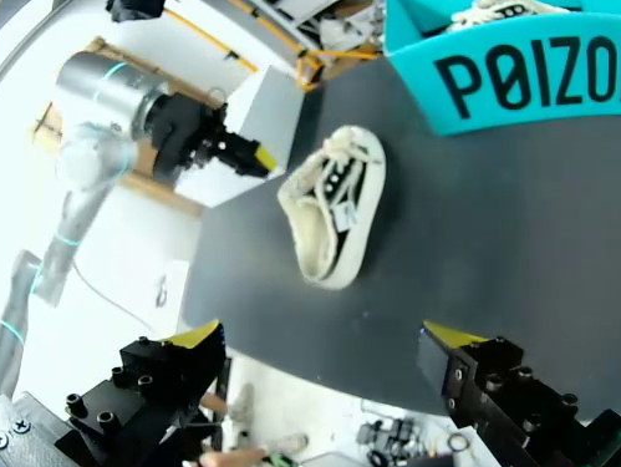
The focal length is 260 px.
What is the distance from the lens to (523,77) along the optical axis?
0.180 metres

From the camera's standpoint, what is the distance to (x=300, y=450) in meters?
1.042

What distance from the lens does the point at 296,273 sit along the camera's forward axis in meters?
0.441

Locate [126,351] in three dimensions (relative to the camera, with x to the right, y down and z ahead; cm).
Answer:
(-5.8, 3.7, 6.2)

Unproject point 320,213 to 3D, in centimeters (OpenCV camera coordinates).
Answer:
(1.4, -2.7, 36.2)

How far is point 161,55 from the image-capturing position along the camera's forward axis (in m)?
1.405

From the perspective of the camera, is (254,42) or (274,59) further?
(274,59)

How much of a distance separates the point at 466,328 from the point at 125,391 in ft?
0.940

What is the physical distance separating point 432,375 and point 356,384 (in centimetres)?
24.6

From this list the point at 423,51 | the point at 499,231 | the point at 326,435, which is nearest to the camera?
the point at 423,51

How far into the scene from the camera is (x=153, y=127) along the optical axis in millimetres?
272

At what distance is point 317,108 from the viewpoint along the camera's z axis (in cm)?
59.4

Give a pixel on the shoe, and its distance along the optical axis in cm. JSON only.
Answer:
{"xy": [329, 203], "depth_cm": 32.1}

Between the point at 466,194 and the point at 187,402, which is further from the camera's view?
the point at 466,194

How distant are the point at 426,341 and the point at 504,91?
0.982ft

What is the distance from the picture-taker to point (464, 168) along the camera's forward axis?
291 mm

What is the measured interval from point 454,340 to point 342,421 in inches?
43.57

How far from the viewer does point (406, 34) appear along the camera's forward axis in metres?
0.311
